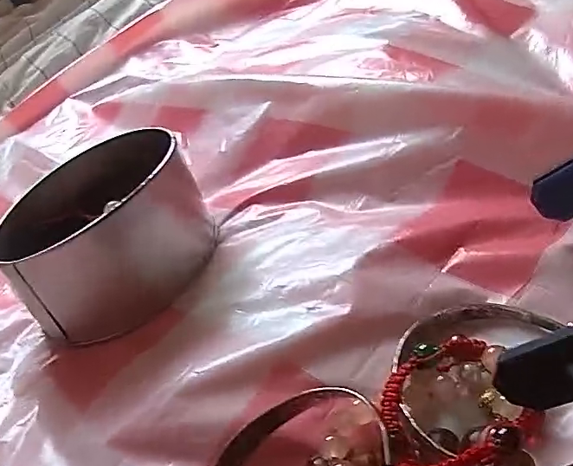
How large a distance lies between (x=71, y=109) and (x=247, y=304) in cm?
32.9

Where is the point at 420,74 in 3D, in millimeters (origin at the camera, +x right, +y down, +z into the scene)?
(72, -94, 292)

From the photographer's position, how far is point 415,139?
22.9 cm

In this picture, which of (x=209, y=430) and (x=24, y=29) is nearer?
(x=209, y=430)

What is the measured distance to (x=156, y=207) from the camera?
0.689ft

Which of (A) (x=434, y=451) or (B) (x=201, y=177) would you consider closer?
(A) (x=434, y=451)

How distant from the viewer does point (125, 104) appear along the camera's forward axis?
1.311ft

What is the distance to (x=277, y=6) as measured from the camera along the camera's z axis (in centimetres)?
50.3

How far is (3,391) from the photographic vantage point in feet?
0.672

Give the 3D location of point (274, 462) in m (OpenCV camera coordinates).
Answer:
(-0.005, 0.067, 0.147)

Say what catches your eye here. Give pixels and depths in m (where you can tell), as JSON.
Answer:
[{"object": "round metal tin", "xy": [104, 248], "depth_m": 0.199}, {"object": "red-checked plastic sheet", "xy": [367, 126], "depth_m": 0.244}, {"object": "red cord bracelet", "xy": [453, 463]}]

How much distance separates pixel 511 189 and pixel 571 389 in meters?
0.116

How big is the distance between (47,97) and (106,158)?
0.825 feet

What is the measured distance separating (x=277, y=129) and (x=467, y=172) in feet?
0.349

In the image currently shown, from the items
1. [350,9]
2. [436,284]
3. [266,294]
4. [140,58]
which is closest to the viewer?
[436,284]

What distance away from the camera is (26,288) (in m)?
0.203

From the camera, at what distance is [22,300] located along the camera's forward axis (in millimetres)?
211

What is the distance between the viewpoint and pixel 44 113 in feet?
1.485
